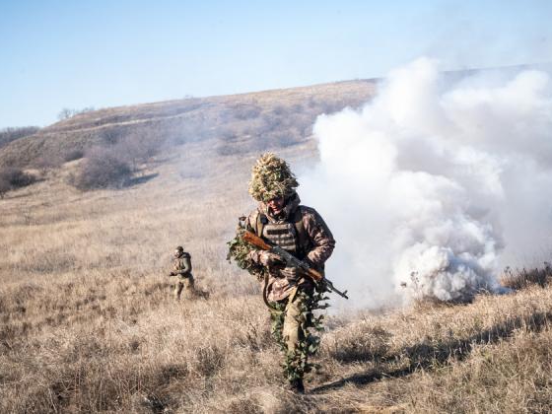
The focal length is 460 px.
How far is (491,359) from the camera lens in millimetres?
4128

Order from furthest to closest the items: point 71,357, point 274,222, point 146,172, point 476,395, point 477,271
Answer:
point 146,172 > point 477,271 > point 71,357 > point 274,222 > point 476,395

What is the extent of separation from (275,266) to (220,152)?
30079 millimetres

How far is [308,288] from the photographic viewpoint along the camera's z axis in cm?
416

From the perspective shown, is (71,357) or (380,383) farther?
(71,357)

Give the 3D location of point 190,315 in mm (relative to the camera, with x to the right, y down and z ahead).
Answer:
(-1359, 1738, 7345)

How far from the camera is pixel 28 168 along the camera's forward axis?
119 ft

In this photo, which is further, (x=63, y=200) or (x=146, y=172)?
(x=146, y=172)

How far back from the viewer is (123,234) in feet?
53.3

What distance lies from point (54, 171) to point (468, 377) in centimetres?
3516

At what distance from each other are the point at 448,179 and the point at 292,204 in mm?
7968

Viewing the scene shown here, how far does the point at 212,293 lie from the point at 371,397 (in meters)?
5.95

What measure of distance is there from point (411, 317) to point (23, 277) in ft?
31.4

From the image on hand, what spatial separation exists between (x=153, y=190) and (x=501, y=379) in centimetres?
2481

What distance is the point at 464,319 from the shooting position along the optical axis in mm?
5547

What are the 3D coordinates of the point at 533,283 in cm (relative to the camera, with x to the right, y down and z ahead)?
(429, 127, 760)

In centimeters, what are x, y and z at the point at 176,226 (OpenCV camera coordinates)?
(-361, 70, 1680)

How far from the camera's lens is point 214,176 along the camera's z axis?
27.7 meters

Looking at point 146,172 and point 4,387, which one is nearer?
point 4,387

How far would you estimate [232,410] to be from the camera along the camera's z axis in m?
3.76

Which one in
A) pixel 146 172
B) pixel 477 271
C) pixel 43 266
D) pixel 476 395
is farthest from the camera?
pixel 146 172

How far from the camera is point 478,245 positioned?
32.4ft

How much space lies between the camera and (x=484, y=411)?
329 centimetres
